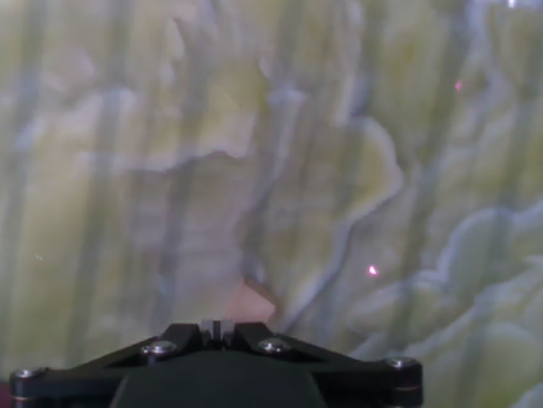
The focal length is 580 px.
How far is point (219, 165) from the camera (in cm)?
28.7
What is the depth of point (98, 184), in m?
0.288
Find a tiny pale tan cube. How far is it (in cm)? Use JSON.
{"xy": [255, 301], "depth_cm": 29.2}
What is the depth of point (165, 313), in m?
0.296
